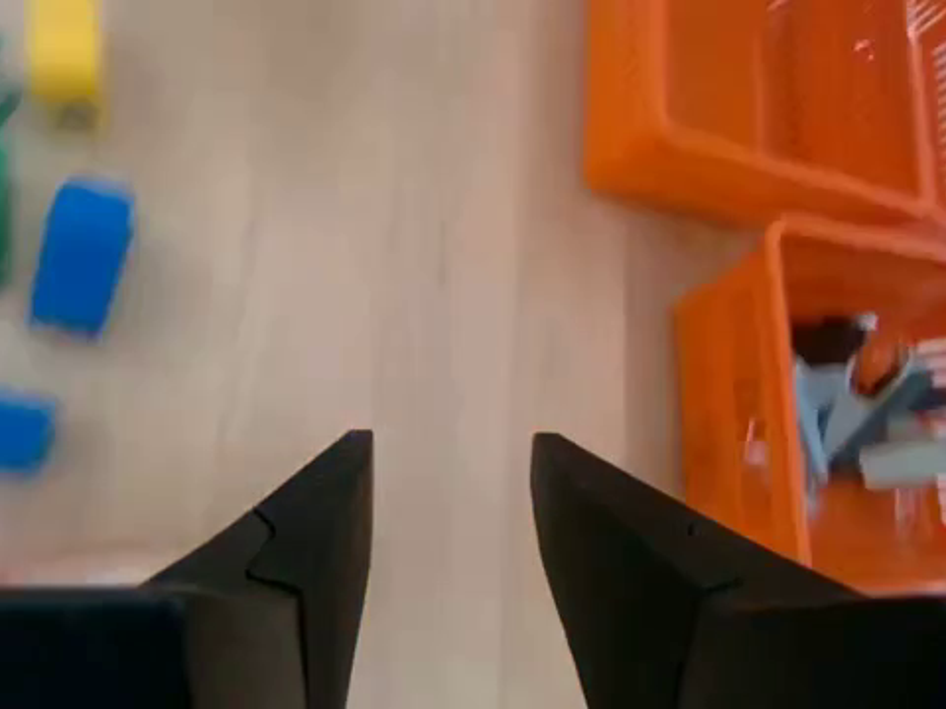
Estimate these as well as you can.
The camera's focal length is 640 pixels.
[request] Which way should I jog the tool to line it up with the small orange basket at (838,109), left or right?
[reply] right
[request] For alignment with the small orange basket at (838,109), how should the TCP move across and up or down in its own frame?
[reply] right by 16.0 centimeters / up by 5.9 centimeters
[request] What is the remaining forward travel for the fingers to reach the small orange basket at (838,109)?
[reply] 16.8 centimeters
